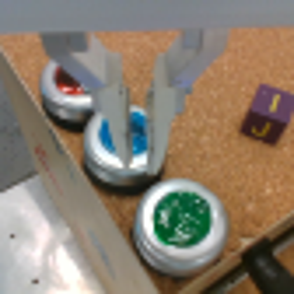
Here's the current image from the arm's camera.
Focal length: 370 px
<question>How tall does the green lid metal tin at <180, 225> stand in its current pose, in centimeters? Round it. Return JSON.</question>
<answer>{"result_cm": 4}</answer>
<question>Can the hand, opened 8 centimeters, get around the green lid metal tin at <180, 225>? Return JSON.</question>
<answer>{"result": true}</answer>
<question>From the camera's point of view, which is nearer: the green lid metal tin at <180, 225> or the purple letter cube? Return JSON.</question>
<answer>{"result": "green lid metal tin"}</answer>
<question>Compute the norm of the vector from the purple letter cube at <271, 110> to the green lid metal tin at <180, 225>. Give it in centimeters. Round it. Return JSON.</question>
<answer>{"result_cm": 14}</answer>
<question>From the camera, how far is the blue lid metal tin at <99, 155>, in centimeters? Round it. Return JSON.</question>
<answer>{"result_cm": 28}</answer>
